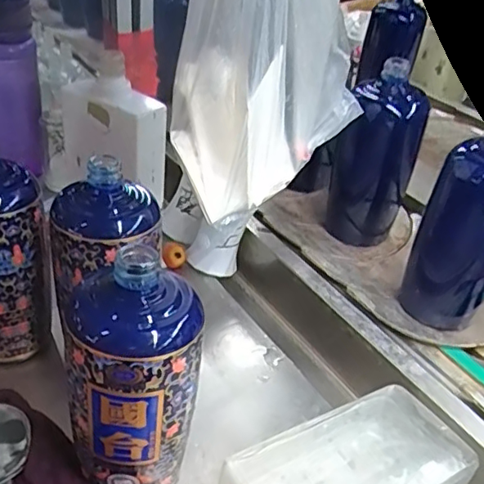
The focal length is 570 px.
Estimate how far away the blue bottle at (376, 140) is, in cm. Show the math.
Edges: (404, 59), (347, 244)
Actual span ≈ 20.6 cm
Apparent span = √((404 − 347)² + (244 − 59)²) = 194 px
Distance from the camera = focal length × actual span / apparent span = 570 × 20.6 / 194 = 60.5 cm
